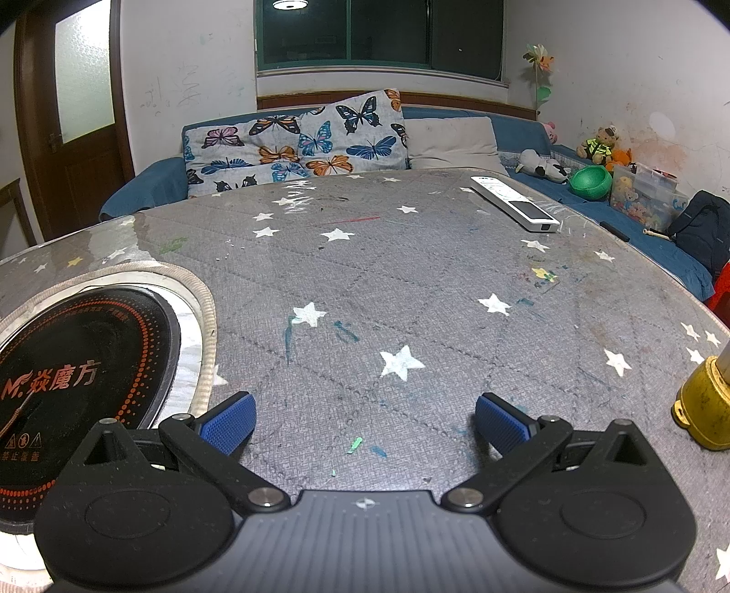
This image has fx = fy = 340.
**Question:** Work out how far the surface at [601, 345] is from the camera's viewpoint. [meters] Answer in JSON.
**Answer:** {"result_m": 0.187}

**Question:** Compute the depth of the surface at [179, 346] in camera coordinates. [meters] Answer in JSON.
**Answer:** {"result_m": 0.193}

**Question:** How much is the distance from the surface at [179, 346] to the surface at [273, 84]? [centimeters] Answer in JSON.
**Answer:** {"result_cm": 237.7}

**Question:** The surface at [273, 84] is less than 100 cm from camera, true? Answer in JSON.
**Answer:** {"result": false}

